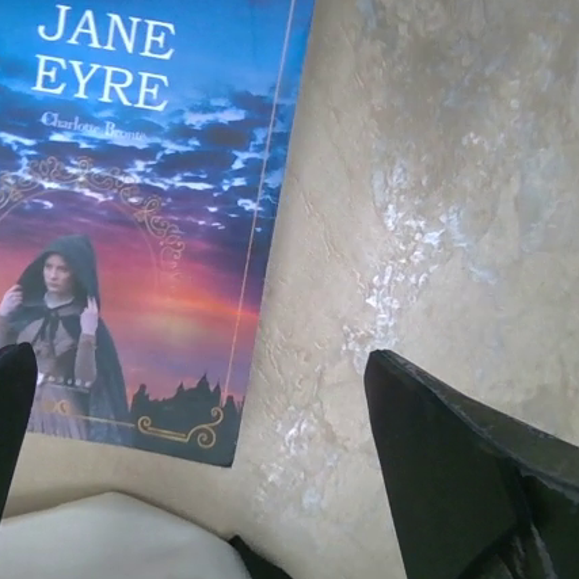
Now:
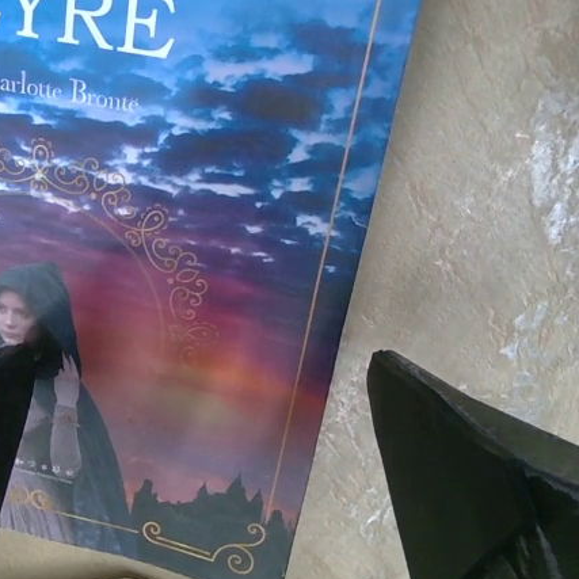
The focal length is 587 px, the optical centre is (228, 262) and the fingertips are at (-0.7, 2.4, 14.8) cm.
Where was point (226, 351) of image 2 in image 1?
[195, 288]
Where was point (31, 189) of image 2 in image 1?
[76, 187]
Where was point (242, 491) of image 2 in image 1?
[206, 384]
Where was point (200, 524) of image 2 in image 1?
[178, 413]
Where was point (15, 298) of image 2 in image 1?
[59, 259]
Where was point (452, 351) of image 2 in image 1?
[336, 302]
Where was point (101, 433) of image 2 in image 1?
[111, 351]
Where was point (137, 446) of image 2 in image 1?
[136, 359]
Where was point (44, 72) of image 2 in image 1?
[89, 117]
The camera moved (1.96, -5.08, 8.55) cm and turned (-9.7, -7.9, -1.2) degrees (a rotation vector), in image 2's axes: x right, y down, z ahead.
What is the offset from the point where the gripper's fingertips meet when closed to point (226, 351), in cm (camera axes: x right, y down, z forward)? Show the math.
In image 1: (195, 288)
Lens distortion: small
With the camera's turn undone = (195, 288) rotated by (9.7, 7.9, 1.2) degrees = (277, 188)
Parallax in y = 188 - 351 = -163 px
Pixels from centre = 188 - 262 = -74 px
Depth = (focal length * move down - pixels from centre * move ahead) / parallax = (587 * (-5.08) - (-74) * 8.55) / (-163) = (-2981.96 - (-632.7)) / (-163) = -2349.26 / (-163) = 14.4 cm
Right of the camera = (x - centre x) * depth / focal length = (226 - 228) * 14.4 / 587 = 0.0 cm
Down from the camera = (y - centre y) * depth / focal length = (351 - 262) * 14.4 / 587 = 2.2 cm
From the fingertips = (right, down, depth) - fingertips = (0.0, 2.2, 14.4) - (-0.7, 2.4, 14.8) = (0.7, -0.2, -0.4) cm
Between the fingers? yes
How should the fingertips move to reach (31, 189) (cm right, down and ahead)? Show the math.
In image 1: (76, 187)
Lens distortion: small
With the camera's turn undone = (76, 187) rotated by (9.7, 7.9, 1.2) degrees = (159, 84)
Parallax in x = 159 - 31 = 128 px
Pixels from centre = 159 - 228 = -69 px
Depth = (focal length * move right - pixels from centre * move ahead) / parallax = (587 * 1.96 - (-69) * 8.55) / 128 = (1150.52 - (-589.95)) / 128 = 1740.47 / 128 = 13.6 cm
Right of the camera = (x - centre x) * depth / focal length = (31 - 228) * 13.6 / 587 = -4.6 cm
Down from the camera = (y - centre y) * depth / focal length = (189 - 262) * 13.6 / 587 = -1.7 cm
From the fingertips = (right, down, depth) - fingertips = (-4.6, -1.7, 13.6) - (-0.7, 2.4, 14.8) = (-3.9, -4.1, -1.2) cm
Between the fingers? no
